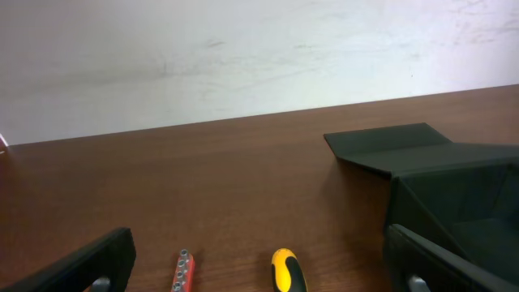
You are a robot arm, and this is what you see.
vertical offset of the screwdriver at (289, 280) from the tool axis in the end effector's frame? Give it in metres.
down: 0.137 meters
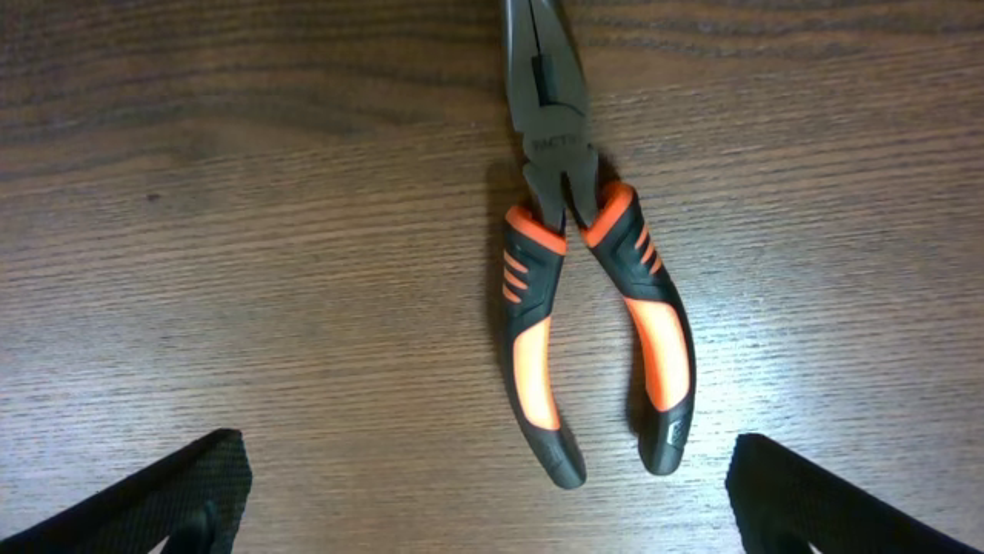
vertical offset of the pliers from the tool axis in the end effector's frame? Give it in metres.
up: 0.064 meters
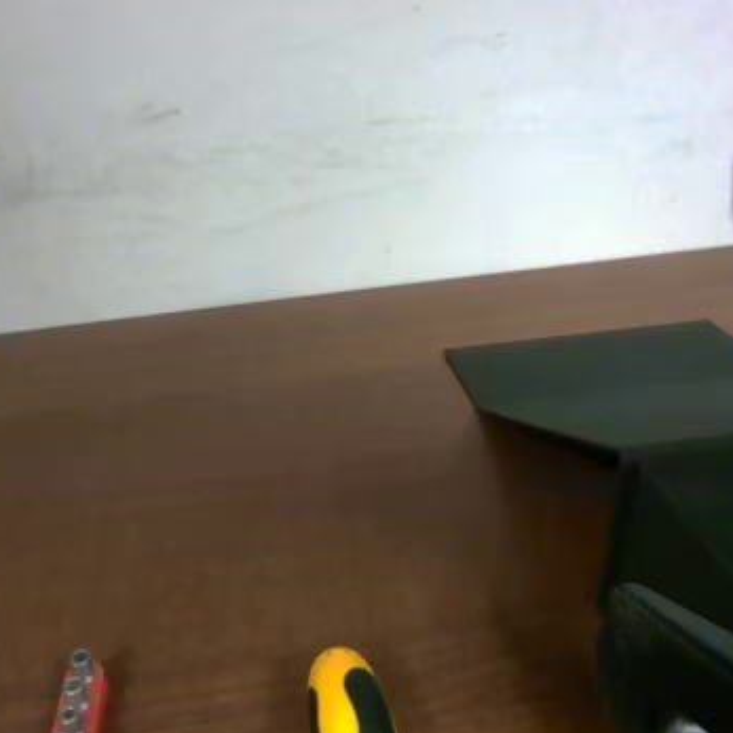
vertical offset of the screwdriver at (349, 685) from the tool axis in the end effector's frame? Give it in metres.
down: 0.134 meters
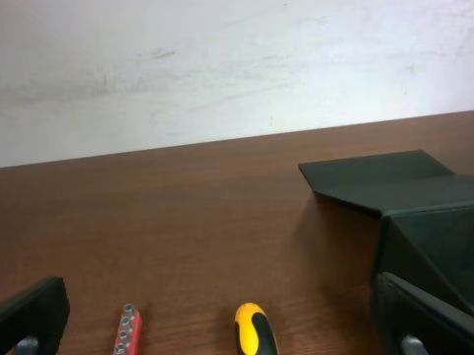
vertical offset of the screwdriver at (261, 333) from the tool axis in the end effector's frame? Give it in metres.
down: 0.136 meters
